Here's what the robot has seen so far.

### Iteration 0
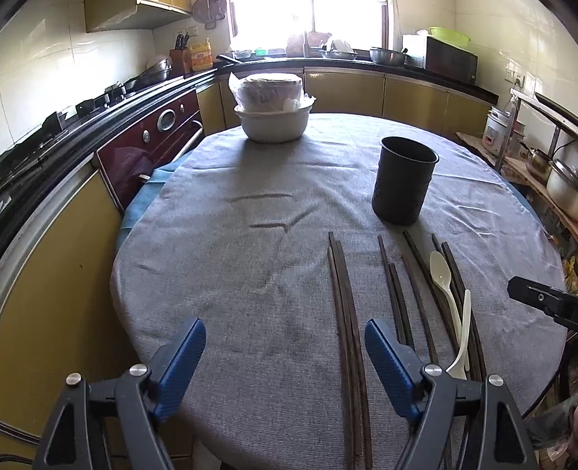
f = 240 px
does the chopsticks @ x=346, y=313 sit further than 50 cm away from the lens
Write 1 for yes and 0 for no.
0
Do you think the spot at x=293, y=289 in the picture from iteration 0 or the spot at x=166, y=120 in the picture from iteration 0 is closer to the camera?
The spot at x=293, y=289 in the picture from iteration 0.
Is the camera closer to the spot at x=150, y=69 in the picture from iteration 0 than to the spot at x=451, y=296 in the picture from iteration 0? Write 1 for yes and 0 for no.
0

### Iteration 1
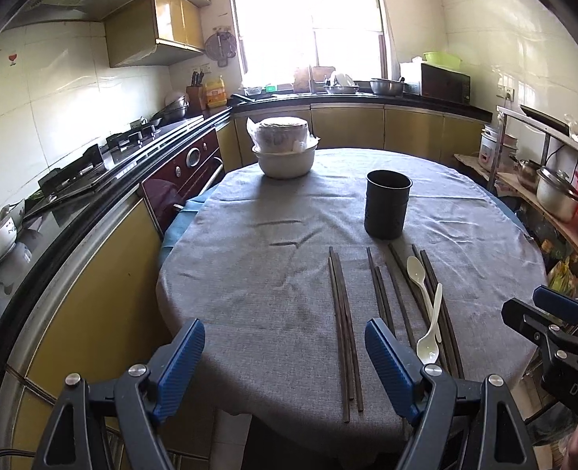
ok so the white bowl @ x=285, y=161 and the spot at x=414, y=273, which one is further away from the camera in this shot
The white bowl @ x=285, y=161.

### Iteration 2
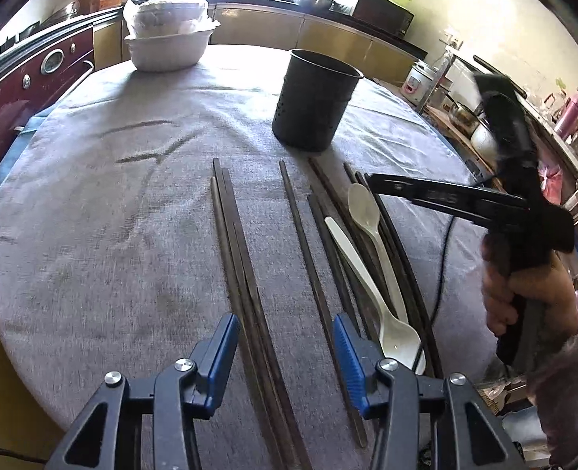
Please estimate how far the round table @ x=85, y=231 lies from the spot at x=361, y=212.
About 24.5 cm.
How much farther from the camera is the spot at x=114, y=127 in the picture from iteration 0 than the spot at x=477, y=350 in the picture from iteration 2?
16.6 cm.
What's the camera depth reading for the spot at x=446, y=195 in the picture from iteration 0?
About 37.9 cm.
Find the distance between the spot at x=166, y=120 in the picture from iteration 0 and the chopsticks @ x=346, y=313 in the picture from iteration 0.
About 64.2 cm.
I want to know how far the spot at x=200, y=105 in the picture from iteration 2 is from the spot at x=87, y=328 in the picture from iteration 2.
About 29.0 cm.
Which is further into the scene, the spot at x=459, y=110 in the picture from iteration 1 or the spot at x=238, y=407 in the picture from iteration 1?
The spot at x=459, y=110 in the picture from iteration 1.
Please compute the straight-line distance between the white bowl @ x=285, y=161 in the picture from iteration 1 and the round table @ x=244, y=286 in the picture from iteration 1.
About 37.8 cm.
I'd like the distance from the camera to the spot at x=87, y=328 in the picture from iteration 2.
About 11.1 cm.
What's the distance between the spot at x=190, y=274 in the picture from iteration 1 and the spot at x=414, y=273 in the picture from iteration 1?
About 36.1 cm.
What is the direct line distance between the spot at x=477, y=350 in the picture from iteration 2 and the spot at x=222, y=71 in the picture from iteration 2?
About 57.4 cm.
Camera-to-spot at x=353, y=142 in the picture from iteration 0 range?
About 53.9 cm.
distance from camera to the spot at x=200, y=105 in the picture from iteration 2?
About 28.0 cm.
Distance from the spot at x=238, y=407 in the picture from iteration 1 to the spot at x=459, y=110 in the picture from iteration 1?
About 181.1 cm.
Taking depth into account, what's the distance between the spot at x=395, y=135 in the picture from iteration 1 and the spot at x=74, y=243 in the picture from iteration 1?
About 152.6 cm.
